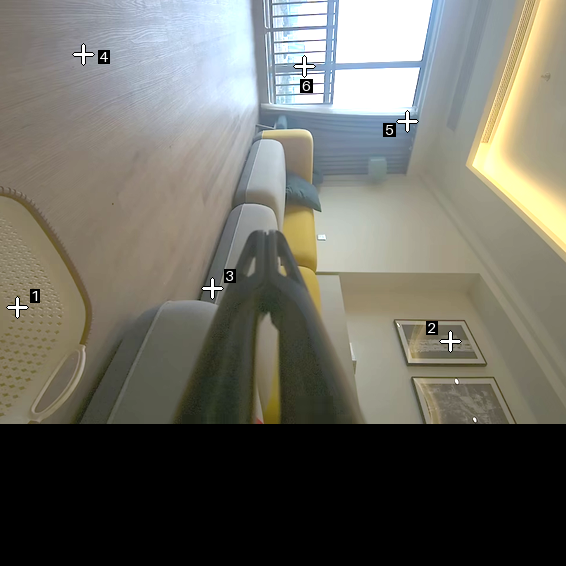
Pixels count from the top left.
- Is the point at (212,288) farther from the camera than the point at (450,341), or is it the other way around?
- the point at (450,341)
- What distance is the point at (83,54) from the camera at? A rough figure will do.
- about 0.6 m
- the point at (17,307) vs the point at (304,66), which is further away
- the point at (304,66)
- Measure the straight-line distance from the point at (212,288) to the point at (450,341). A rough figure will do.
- about 2.5 m
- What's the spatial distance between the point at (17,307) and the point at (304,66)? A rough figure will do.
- about 3.8 m
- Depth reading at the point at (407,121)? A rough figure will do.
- about 3.8 m
